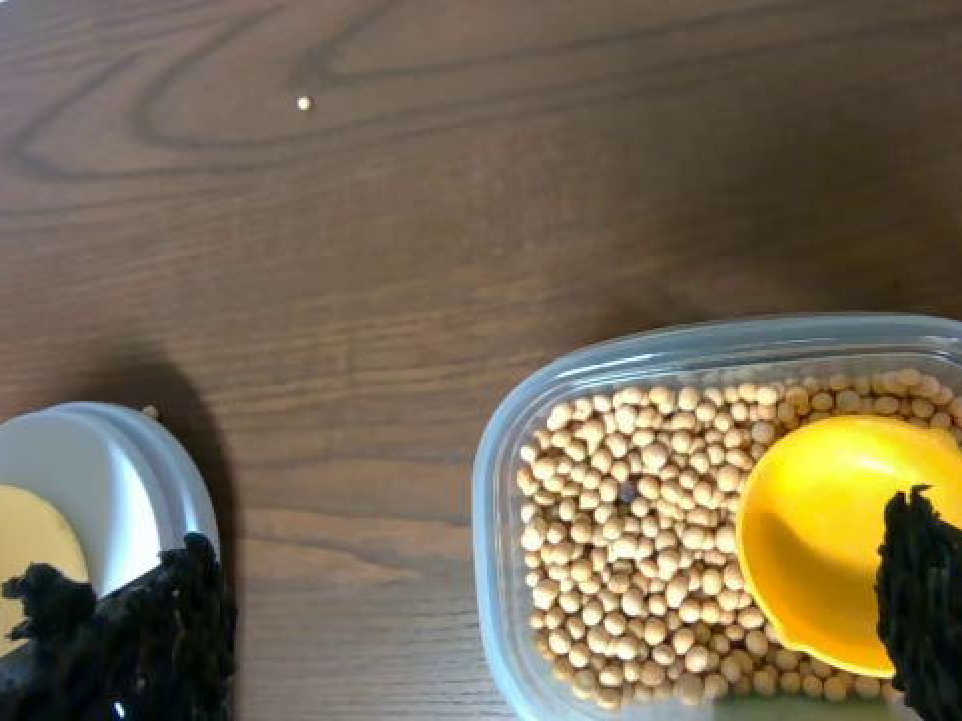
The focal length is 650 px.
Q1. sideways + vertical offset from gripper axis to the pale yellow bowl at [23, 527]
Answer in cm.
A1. It's 19.6 centimeters left and 9.0 centimeters down in the gripper's frame.

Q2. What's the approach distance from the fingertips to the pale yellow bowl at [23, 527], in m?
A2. 0.123 meters.

